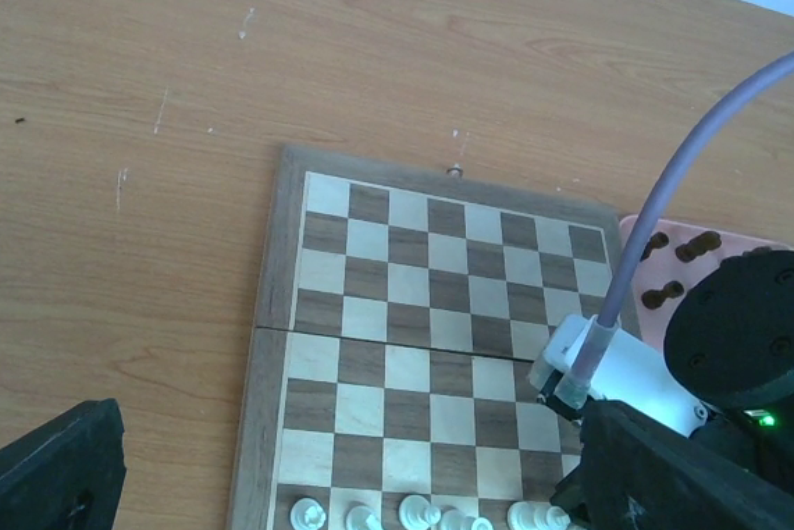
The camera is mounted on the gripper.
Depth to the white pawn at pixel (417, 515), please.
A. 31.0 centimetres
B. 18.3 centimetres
A
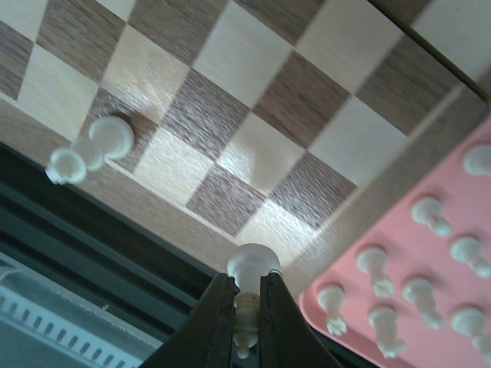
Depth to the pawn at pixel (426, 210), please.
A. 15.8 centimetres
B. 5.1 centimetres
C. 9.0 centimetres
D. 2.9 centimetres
A
